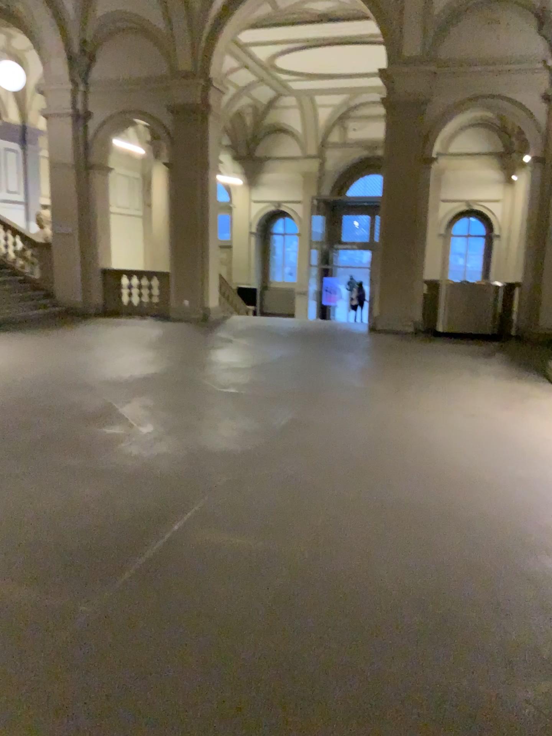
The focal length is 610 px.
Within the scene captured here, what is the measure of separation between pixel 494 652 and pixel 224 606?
1.12 meters

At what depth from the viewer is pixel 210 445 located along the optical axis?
188 inches

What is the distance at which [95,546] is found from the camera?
317 cm

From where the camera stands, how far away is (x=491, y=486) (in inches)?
163

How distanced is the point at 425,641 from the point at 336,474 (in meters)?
1.84

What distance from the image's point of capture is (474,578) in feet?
9.72

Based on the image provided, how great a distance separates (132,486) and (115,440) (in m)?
0.95

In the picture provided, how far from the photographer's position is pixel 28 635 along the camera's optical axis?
7.99ft

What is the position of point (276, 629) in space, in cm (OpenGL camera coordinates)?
(0, -111, -252)

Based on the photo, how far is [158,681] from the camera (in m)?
2.20

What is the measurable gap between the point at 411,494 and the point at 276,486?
2.88ft

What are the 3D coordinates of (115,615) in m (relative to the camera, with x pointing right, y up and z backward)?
(-0.67, -1.07, -2.58)

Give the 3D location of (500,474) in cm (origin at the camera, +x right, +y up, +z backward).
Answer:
(159, -81, -434)

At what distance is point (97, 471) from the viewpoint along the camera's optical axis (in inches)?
165

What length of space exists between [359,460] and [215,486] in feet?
3.77

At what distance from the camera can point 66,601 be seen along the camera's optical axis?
105 inches

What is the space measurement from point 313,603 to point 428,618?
0.50 metres

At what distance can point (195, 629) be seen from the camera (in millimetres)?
2506
